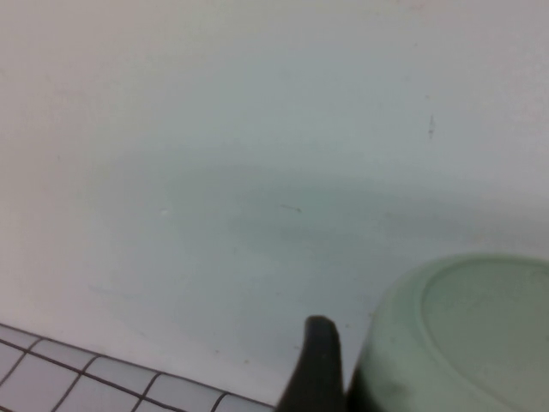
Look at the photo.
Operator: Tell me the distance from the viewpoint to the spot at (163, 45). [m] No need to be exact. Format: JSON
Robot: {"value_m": 0.18}
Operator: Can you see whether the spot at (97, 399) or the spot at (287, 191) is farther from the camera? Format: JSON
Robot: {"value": "spot at (97, 399)"}
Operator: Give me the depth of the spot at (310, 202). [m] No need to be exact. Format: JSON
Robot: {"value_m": 0.20}
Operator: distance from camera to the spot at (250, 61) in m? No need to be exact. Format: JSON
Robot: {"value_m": 0.17}
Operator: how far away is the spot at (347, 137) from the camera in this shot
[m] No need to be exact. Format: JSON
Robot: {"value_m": 0.17}
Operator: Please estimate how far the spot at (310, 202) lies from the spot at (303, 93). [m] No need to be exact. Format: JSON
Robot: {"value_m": 0.04}
